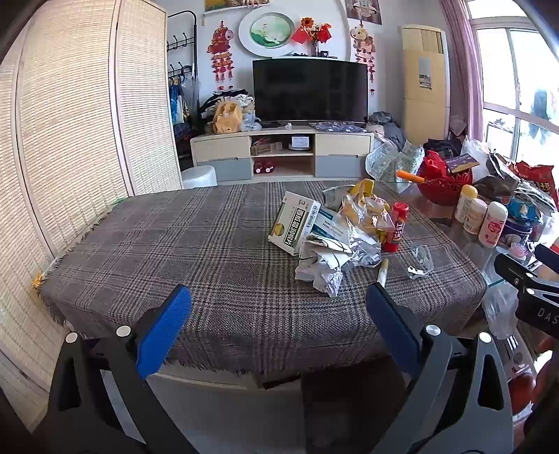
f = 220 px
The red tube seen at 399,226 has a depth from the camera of 33.5 cm.
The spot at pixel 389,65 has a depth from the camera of 157.6 cm.
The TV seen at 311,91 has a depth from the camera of 170.6 cm.
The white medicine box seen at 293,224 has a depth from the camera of 37.1 cm.
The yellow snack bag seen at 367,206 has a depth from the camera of 35.7 cm.
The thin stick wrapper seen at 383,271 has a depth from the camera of 31.1 cm.
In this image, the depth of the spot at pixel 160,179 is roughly 105.5 cm.
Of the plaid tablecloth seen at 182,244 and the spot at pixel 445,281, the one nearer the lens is the spot at pixel 445,281.
